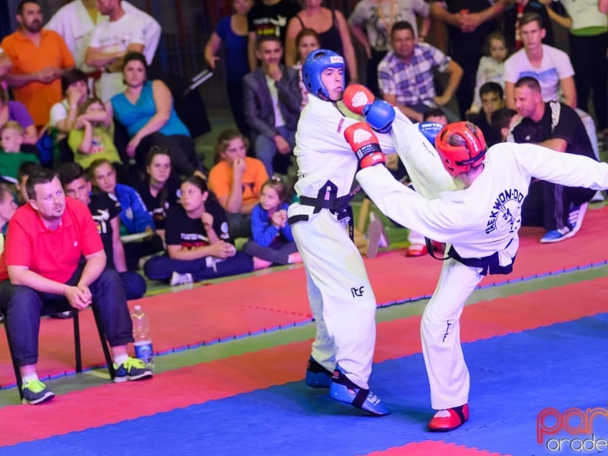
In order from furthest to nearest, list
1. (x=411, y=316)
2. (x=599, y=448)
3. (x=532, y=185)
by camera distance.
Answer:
(x=532, y=185)
(x=411, y=316)
(x=599, y=448)

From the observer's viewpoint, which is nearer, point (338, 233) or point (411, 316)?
point (338, 233)

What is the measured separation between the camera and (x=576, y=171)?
27.0 ft

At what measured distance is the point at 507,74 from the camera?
16.7 metres

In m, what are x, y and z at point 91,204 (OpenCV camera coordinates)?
(-1.59, -0.18, 13.89)

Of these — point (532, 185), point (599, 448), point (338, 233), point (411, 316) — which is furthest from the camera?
point (532, 185)

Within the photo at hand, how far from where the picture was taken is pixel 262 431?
858 cm

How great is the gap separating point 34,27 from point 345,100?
864 cm

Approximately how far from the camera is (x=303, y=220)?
29.9ft

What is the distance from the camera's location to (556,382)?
8.99 m

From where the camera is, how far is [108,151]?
53.6 feet

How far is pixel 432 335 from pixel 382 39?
1033 cm

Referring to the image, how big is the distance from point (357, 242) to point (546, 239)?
61.8 inches

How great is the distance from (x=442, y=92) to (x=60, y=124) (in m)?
4.49

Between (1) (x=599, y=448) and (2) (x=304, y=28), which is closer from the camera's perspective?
(1) (x=599, y=448)

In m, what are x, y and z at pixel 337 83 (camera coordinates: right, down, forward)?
(0.16, -0.70, 9.02)

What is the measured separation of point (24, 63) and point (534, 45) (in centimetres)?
462

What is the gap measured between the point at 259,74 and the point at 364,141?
8885 mm

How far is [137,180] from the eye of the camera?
16.0 meters

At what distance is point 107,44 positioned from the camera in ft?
55.7

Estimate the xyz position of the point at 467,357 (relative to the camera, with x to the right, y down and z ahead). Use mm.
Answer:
(888, 700, 10063)

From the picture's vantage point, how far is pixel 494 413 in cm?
838

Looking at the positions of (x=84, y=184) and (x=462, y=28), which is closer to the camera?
(x=84, y=184)
